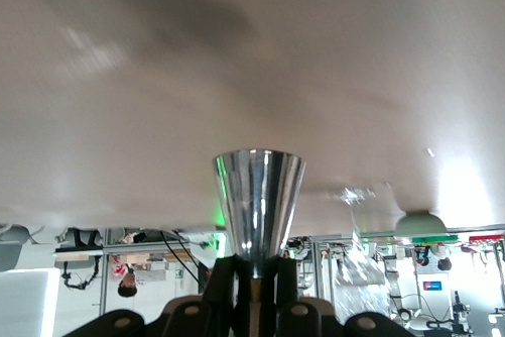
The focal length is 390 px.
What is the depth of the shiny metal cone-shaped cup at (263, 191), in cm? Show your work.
True size ≈ 4.1 cm
Endpoints: (257, 149), (274, 255)
Apparent size = √((274 − 257)² + (255 − 149)²) = 107 px
Depth = focal length × true size / apparent size = 390 × 4.1 / 107 = 14.9 cm
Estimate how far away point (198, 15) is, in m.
0.153
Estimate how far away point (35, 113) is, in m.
0.242
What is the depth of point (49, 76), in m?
0.195
